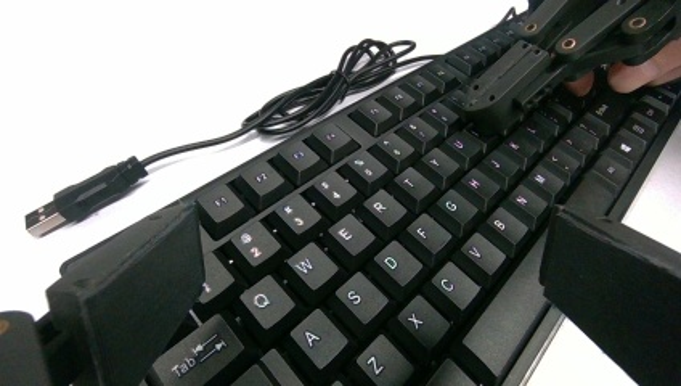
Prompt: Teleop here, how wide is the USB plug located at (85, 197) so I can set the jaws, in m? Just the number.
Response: 0.012

